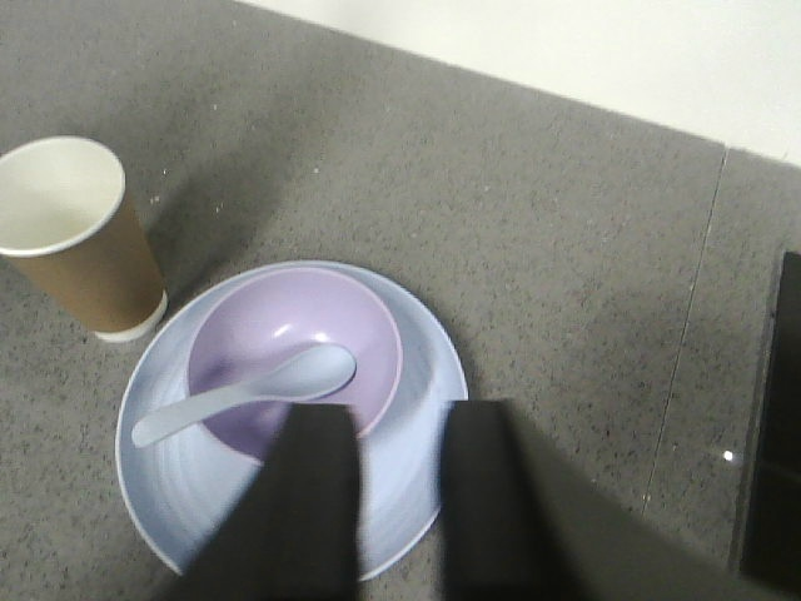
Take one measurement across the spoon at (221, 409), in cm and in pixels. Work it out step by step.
Real size: about 14.8 cm
Edges: (135, 444), (353, 357)
Size in the image = sqrt((353 - 135)^2 + (444 - 357)^2) = 235 px
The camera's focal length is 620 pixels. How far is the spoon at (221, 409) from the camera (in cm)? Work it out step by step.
Distance from the camera = focal length * real size / size in the image = 620 * 14.8 / 235 = 39.0 cm
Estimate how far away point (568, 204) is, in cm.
53.3
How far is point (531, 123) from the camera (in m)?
0.59
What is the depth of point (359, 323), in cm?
42.0
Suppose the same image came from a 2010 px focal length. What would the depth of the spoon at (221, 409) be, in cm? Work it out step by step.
Distance from the camera = focal length * real size / size in the image = 2010 * 14.8 / 235 = 126.6 cm
